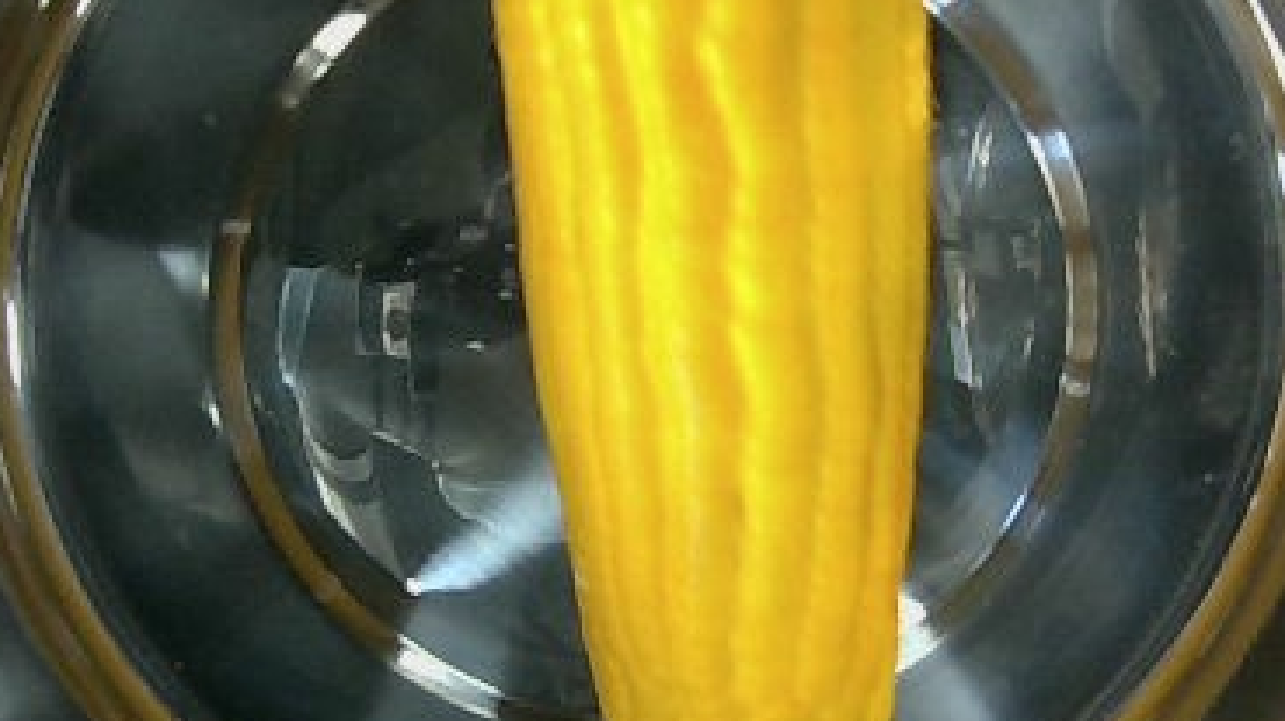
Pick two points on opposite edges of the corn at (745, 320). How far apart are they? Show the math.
Real size ≈ 4.7 cm
Edges: (531, 320), (924, 320)
Size in the image = 924 - 531 = 393 px
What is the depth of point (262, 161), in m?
0.242
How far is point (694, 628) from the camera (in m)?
0.196
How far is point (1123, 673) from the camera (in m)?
0.233
